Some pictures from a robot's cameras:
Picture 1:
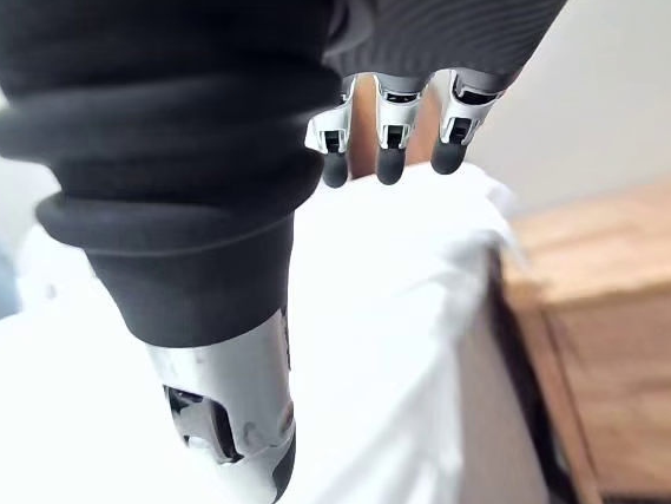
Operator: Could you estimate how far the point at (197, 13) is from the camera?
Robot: 40 millimetres
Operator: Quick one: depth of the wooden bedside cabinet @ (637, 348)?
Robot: 443 millimetres
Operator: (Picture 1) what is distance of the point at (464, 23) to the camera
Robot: 74 millimetres
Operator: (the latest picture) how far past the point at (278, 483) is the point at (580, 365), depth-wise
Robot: 383 millimetres
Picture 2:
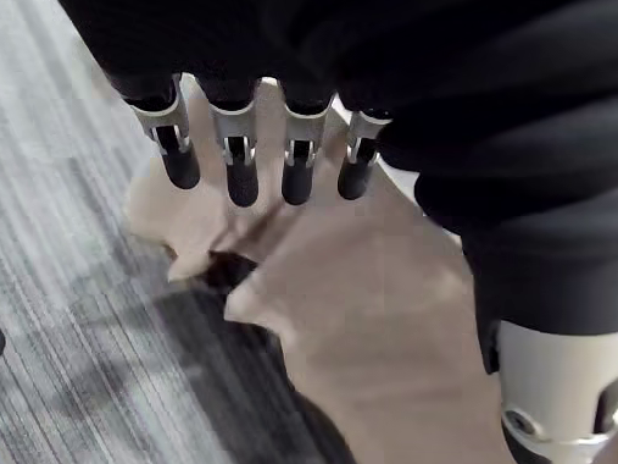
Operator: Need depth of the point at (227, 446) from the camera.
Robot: 574 millimetres
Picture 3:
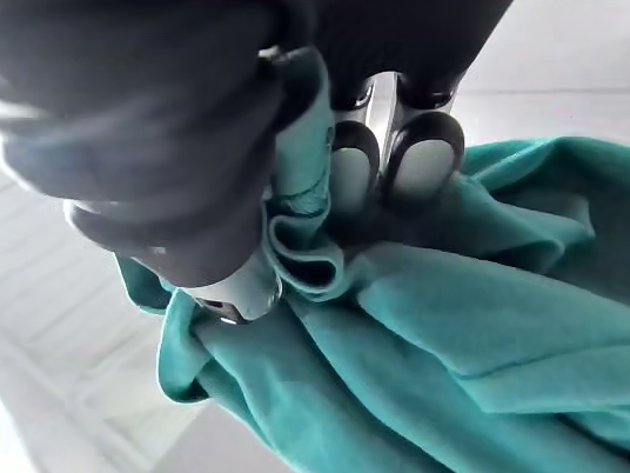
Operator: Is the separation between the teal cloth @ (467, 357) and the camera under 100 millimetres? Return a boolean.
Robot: true
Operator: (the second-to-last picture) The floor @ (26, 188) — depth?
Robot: 560 millimetres
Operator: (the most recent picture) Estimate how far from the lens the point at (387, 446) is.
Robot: 84 millimetres
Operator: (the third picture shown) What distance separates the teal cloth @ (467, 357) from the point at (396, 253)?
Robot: 26 millimetres
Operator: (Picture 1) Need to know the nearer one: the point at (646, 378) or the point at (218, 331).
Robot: the point at (218, 331)
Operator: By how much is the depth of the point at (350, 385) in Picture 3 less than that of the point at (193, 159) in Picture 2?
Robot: 80 millimetres
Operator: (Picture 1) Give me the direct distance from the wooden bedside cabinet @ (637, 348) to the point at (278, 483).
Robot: 543 millimetres
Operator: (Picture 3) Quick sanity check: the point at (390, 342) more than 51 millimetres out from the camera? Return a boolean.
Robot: true
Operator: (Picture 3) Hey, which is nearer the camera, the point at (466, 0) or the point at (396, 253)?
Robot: the point at (466, 0)
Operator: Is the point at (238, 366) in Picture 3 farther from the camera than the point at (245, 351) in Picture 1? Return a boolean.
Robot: true
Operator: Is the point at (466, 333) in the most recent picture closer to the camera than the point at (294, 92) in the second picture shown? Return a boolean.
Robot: true
